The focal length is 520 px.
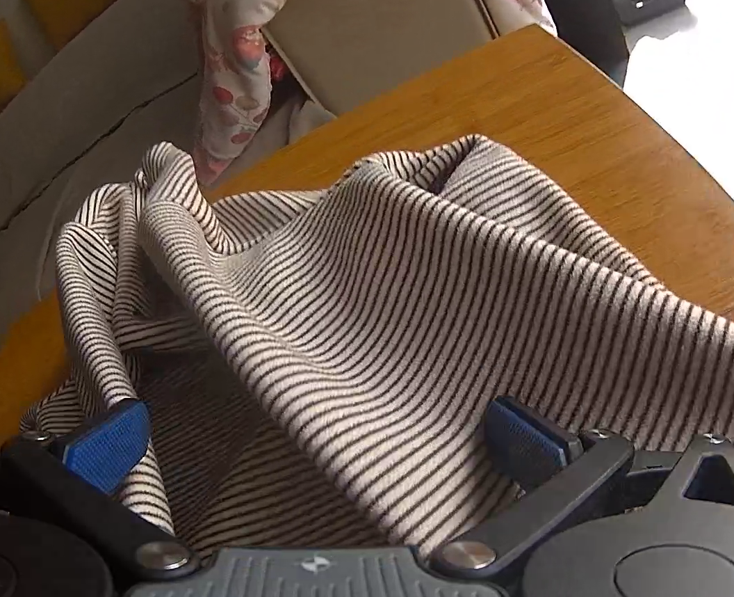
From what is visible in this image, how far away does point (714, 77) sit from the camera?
946 mm

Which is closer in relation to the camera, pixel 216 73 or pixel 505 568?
pixel 505 568

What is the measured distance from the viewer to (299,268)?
207mm

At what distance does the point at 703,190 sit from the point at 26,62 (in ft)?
5.761

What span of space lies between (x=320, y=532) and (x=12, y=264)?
44.97 inches

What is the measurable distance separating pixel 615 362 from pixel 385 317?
0.255 feet

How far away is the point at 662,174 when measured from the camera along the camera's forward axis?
18.9 cm

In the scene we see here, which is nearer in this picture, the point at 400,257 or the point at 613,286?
the point at 613,286

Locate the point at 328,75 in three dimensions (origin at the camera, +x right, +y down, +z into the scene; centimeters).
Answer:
(-4.1, -26.1, 57.2)

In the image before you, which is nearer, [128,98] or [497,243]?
[497,243]

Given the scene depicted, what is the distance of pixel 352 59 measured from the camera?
0.558m

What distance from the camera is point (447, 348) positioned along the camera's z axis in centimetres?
16.0

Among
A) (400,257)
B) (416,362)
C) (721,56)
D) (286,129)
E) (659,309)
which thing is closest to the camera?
(659,309)

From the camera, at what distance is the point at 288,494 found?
16.5 cm

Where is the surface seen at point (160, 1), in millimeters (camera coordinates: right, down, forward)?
(-484, -720, 1037)

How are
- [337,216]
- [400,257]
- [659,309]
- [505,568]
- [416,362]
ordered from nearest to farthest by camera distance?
[505,568]
[659,309]
[416,362]
[400,257]
[337,216]

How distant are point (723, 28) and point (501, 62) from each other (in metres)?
1.269

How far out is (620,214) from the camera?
0.622 ft

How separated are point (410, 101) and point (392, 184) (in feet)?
0.516

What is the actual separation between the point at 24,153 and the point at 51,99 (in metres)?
0.217

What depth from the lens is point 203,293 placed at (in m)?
0.175

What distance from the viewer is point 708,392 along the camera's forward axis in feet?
0.375

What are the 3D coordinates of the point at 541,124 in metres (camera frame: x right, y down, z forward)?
(0.092, -0.088, 0.249)
